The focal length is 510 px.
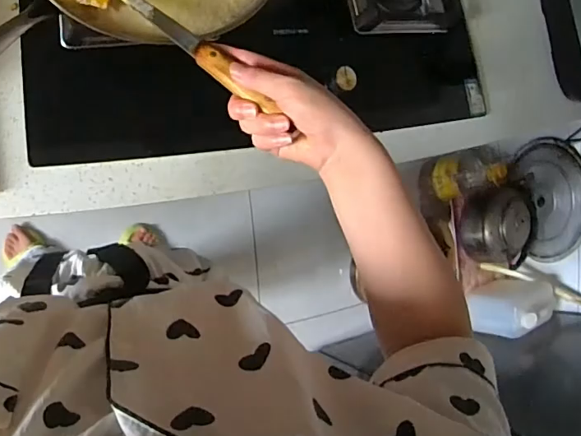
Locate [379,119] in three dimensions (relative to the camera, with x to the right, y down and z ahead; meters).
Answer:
(0.142, -0.144, 0.775)

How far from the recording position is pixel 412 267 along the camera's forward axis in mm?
397

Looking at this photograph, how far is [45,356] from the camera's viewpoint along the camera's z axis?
300 millimetres

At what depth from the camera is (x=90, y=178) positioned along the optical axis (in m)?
0.583

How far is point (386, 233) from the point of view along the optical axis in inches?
15.77

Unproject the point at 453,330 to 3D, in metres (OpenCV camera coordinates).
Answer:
(0.143, 0.098, 0.407)

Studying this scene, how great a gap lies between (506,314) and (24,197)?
3.764 feet

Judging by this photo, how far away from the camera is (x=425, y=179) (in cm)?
167.5

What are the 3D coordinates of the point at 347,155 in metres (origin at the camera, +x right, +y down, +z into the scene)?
(0.046, -0.047, 0.402)

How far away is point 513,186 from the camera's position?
136.0 cm

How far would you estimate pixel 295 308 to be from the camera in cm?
148.9

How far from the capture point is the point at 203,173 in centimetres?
64.7

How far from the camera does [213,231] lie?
54.39 inches
